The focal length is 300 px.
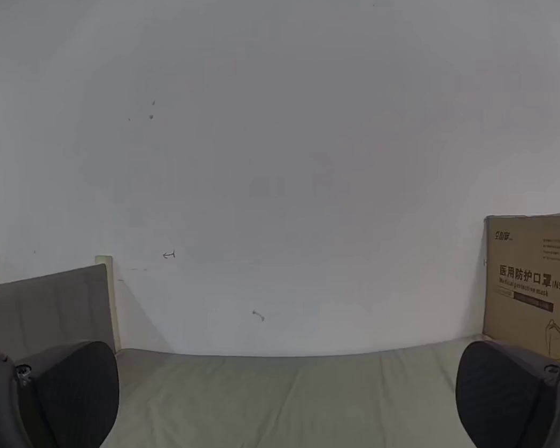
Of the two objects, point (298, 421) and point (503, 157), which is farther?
point (503, 157)

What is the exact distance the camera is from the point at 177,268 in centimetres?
109.4

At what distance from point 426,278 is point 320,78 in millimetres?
865

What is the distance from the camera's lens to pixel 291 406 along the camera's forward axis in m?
0.735

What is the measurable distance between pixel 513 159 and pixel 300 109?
942 millimetres

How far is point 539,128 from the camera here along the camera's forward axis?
1007 millimetres

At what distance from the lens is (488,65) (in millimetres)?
1016

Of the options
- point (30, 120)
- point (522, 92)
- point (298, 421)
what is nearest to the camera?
point (298, 421)

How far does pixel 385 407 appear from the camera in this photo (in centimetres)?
68.6

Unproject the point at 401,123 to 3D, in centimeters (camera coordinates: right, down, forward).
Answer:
(46.1, -37.6, 104.9)

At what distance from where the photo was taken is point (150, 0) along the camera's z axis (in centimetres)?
108.7

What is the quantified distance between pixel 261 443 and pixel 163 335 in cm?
66.6

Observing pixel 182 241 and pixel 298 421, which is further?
pixel 182 241

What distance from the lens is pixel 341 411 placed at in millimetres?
693

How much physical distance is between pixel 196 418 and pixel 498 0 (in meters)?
2.148

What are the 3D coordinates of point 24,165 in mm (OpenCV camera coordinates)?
(-1254, -250, 1123)

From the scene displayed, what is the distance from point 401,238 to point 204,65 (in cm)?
102.1

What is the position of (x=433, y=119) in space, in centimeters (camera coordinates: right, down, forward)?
(60.2, -40.2, 104.1)

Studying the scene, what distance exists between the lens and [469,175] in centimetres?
104.0

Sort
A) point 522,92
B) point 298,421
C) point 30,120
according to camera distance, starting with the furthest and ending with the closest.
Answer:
point 30,120, point 522,92, point 298,421

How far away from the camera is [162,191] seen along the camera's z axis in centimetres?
109.3

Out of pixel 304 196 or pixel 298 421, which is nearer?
pixel 298 421

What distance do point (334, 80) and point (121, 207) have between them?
0.972 meters
